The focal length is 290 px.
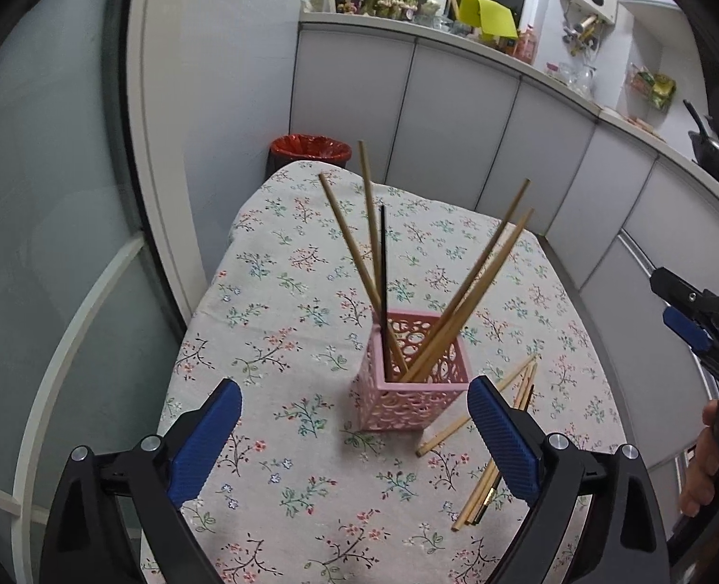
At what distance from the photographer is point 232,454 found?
0.21 m

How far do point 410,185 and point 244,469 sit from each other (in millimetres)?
1106

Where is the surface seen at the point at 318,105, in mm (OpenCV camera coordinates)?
(-146, -675, 893)

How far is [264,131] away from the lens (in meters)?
0.74

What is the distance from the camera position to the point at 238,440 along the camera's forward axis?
0.743ft

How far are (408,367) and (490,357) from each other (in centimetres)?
15.8

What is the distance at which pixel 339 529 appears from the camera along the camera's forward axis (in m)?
0.18

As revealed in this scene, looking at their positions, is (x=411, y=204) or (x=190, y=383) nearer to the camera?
(x=190, y=383)

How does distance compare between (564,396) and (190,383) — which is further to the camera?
(564,396)

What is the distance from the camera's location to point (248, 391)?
0.866ft

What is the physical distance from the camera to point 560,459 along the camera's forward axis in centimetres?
5.6

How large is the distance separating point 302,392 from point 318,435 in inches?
1.89

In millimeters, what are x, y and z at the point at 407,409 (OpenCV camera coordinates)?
(41, 98, 229)

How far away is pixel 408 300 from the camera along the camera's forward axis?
39.2 centimetres

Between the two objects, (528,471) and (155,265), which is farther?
(155,265)

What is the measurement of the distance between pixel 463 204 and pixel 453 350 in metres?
1.05

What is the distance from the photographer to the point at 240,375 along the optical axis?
275mm

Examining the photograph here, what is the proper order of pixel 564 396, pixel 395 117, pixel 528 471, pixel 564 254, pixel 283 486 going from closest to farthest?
pixel 528 471 → pixel 283 486 → pixel 564 396 → pixel 395 117 → pixel 564 254

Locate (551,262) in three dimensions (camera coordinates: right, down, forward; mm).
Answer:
(876, -142, 1121)

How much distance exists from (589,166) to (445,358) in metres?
1.21

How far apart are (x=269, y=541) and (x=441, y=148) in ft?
3.82

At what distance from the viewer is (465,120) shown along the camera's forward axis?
88.2 centimetres

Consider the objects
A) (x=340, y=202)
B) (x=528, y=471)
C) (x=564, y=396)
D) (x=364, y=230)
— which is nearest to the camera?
(x=528, y=471)
